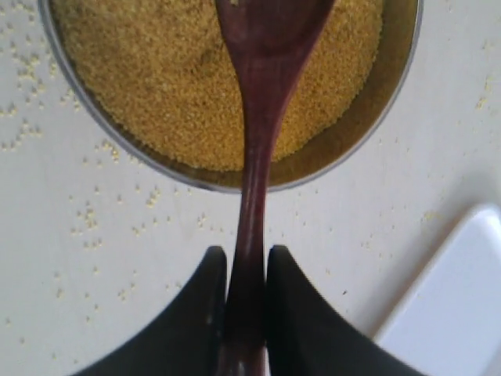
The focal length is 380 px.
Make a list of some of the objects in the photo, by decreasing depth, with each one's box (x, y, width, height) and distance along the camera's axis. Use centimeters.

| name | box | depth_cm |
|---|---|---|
| white plastic tray | [375, 205, 126, 171] | 33.0 |
| round metal bowl | [38, 0, 385, 193] | 16.5 |
| yellow grain | [52, 0, 331, 171] | 13.6 |

